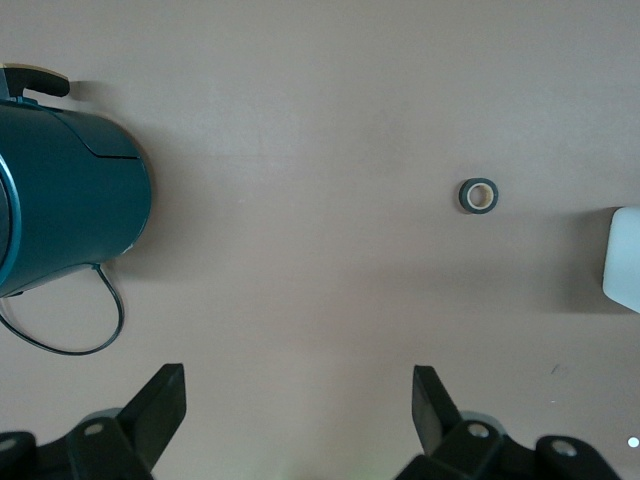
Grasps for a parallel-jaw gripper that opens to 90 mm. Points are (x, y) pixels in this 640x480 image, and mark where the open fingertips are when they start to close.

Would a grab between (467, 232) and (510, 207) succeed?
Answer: No

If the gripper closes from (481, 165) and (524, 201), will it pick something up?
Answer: No

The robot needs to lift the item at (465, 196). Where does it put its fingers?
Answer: [[470, 219], [482, 171]]

